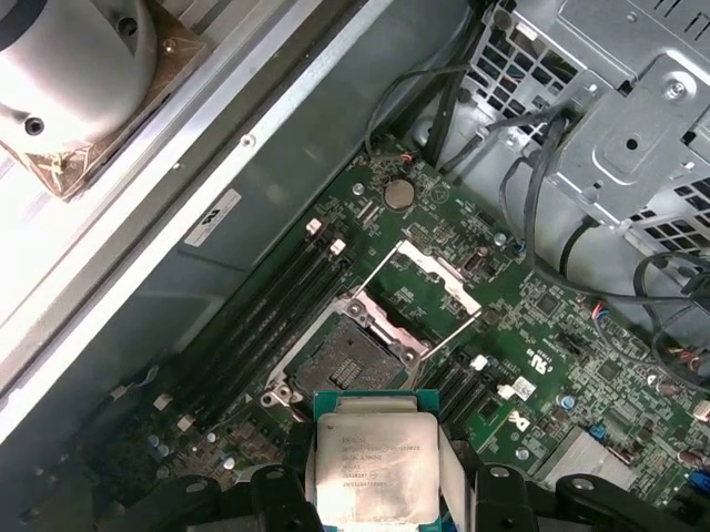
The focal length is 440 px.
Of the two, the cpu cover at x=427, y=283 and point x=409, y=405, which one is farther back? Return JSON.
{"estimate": "cpu cover at x=427, y=283"}
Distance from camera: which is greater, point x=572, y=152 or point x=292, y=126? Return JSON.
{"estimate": "point x=572, y=152"}
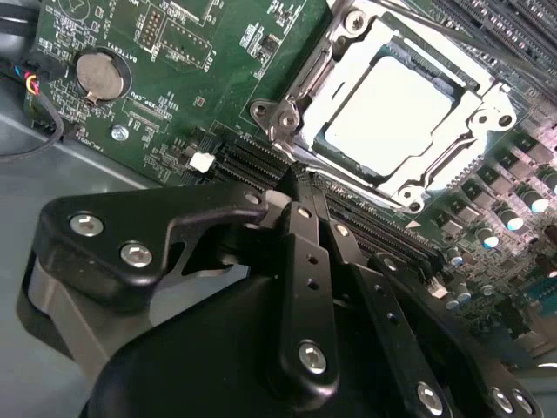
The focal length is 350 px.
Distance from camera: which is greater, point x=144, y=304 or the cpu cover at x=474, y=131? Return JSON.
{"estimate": "cpu cover at x=474, y=131"}
